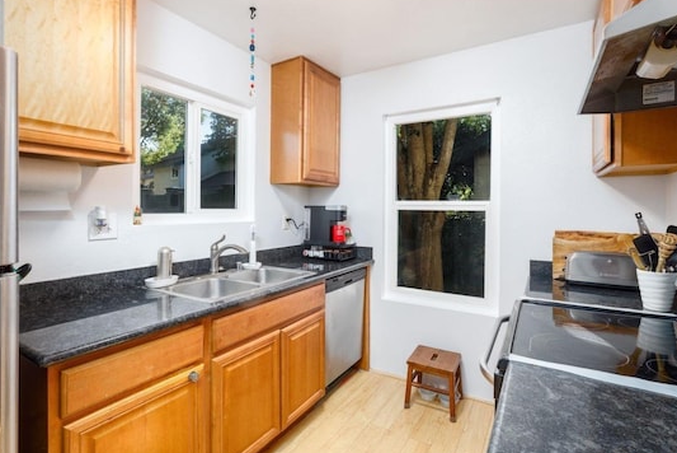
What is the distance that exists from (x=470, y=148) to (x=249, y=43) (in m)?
1.69

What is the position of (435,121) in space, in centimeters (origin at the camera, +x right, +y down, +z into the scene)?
(73, -79, 263)

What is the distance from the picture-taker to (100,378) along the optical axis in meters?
1.13

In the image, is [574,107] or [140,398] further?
[574,107]

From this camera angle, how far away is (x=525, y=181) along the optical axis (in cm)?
225

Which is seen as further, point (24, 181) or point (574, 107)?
point (574, 107)

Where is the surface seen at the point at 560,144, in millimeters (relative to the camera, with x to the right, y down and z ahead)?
(1337, -497, 2129)

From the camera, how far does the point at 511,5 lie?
73.5 inches

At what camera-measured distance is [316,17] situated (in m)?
1.95

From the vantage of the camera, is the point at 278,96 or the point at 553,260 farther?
the point at 278,96

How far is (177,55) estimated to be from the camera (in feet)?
6.44

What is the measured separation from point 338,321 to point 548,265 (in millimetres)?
1368

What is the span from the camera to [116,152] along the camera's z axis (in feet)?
4.59

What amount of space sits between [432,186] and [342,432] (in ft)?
5.74

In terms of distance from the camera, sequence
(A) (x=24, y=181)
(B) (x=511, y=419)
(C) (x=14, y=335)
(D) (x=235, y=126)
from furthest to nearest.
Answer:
(D) (x=235, y=126), (A) (x=24, y=181), (C) (x=14, y=335), (B) (x=511, y=419)

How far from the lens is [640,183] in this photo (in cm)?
196

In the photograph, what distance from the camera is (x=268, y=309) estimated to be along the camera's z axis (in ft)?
5.87

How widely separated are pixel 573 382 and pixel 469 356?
176 cm

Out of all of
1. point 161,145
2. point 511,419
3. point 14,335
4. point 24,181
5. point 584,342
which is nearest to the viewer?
point 511,419

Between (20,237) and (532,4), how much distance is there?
2665 millimetres

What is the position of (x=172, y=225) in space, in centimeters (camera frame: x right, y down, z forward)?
(-95, -1, 197)

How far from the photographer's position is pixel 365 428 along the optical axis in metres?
2.12

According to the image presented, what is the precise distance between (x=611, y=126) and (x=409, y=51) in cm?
136
